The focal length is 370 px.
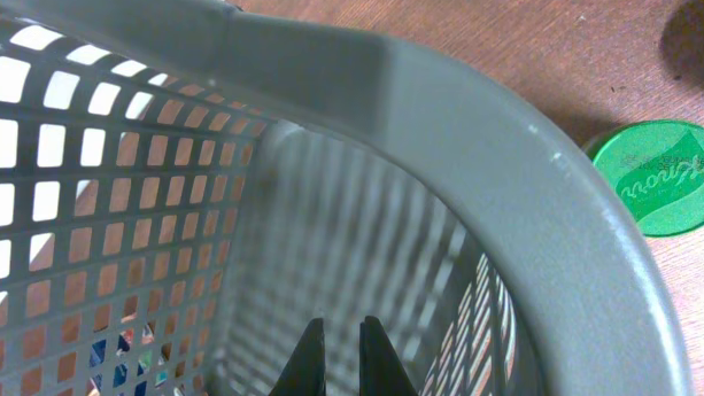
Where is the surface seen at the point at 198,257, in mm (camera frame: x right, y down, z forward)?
(-153, 59, 367)

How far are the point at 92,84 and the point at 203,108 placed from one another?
8.9 cm

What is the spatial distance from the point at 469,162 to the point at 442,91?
0.01 meters

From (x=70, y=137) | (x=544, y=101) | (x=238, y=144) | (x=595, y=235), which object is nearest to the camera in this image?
(x=595, y=235)

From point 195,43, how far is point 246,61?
0.051ft

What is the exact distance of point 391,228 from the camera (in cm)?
33.4

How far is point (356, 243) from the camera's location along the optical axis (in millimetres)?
351

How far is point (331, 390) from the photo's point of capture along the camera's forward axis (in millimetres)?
382

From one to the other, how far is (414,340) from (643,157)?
22.6cm

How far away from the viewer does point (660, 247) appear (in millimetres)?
276

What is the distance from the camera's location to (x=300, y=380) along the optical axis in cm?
6.4

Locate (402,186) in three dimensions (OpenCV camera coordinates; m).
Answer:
(0.044, -0.010, 0.325)

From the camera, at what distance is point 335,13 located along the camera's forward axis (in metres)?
0.36

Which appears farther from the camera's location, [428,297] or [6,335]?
[428,297]

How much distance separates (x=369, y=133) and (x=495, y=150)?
0.02 metres

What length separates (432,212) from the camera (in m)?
0.32

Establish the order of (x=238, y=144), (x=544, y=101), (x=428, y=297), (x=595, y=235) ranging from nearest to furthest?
(x=595, y=235), (x=544, y=101), (x=428, y=297), (x=238, y=144)

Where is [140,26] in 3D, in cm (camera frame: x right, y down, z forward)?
(-5.2, -4.2, 9.1)

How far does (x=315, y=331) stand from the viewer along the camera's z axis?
84 millimetres

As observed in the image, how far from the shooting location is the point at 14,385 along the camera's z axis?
0.25 metres

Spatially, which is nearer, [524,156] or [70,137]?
[524,156]

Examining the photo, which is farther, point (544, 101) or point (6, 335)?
point (544, 101)

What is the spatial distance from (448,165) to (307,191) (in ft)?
1.01
